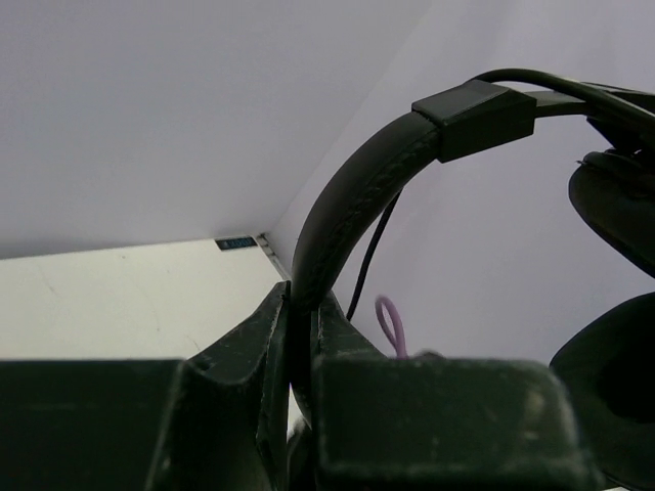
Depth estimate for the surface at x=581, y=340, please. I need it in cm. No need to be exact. 17
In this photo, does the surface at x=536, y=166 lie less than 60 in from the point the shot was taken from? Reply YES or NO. YES
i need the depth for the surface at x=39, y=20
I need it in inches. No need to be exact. 16
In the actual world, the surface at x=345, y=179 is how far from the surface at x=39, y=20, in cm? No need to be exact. 46
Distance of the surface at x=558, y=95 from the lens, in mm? 113
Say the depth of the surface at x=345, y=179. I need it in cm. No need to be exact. 12
